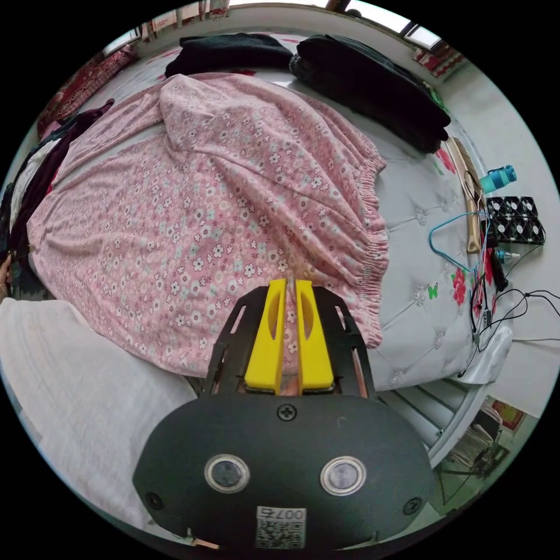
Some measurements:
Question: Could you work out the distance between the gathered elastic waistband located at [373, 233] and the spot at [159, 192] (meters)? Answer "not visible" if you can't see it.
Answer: 0.302 m

